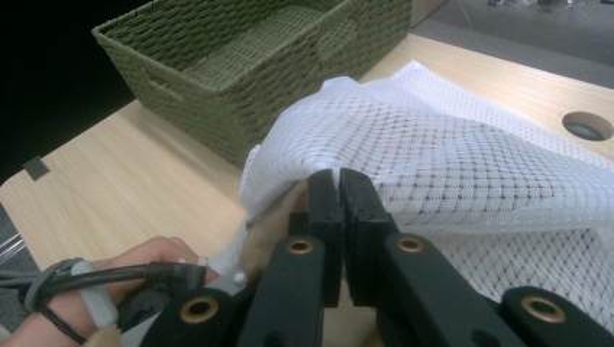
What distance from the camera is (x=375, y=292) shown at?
0.255 feet

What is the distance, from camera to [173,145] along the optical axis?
41.4cm

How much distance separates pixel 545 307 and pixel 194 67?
1.827 feet

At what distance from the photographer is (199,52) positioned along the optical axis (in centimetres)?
52.2

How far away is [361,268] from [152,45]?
1.641 feet

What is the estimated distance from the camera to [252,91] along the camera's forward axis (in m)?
0.317

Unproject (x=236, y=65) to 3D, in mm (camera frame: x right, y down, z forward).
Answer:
(-113, -175, 511)

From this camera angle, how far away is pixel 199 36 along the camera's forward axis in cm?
51.0

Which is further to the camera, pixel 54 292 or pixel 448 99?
pixel 448 99

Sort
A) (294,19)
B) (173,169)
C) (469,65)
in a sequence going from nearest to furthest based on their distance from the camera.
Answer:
(173,169), (469,65), (294,19)

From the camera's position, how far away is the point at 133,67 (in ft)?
1.272

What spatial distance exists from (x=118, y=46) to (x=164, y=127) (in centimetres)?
11.2

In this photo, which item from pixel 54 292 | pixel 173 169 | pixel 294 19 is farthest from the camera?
pixel 294 19

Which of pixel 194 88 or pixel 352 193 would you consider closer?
pixel 352 193

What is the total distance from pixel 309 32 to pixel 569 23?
1.976m

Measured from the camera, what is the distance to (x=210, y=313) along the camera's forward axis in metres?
0.057

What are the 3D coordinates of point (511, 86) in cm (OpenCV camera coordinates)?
(27.5, -11.7, 41.8)

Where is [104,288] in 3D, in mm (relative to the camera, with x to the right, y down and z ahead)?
(-101, 58, 157)

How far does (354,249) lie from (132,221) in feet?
1.115

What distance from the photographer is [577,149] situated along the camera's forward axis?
0.336m

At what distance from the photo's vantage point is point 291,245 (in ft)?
0.231

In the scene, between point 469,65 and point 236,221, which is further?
point 469,65

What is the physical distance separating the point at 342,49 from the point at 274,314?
395mm
